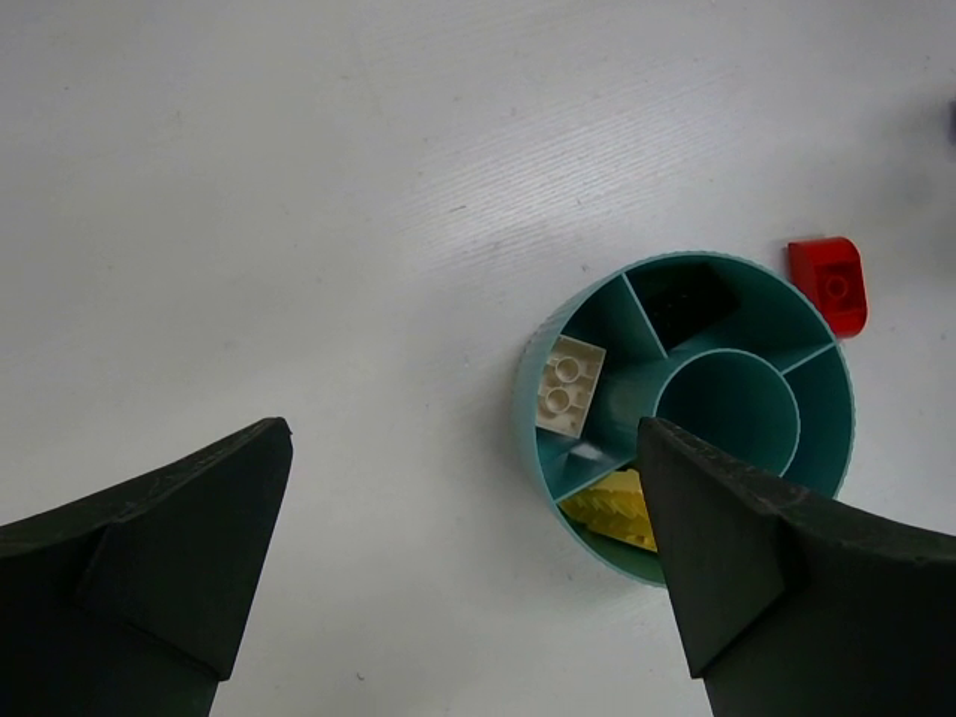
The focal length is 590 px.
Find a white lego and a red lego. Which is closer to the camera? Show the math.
White lego: pixel (569, 380), depth: about 29.6 cm
Red lego: pixel (825, 265), depth: about 33.8 cm
Depths: 29.6 < 33.8
Closer to the camera: white lego
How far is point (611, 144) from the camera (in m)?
0.35
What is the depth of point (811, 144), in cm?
35.9
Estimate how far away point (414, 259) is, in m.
0.34
